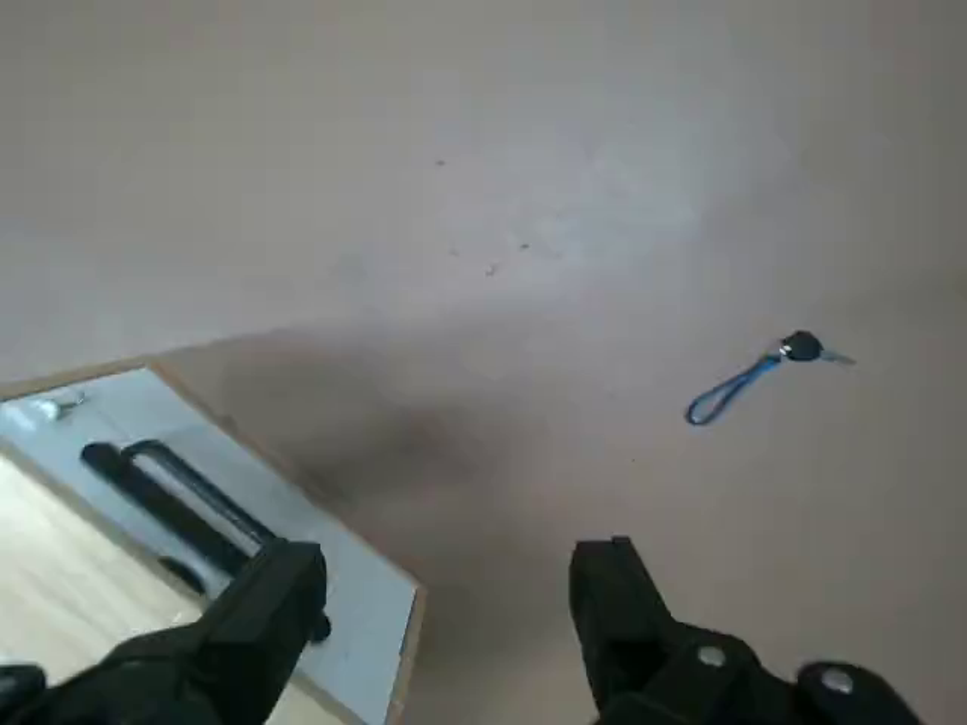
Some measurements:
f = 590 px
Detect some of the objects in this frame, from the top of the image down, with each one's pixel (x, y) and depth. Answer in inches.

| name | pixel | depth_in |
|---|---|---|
| key with blue lanyard | [800, 346] | 20.8 |
| white wooden drawer | [370, 601] | 19.0 |

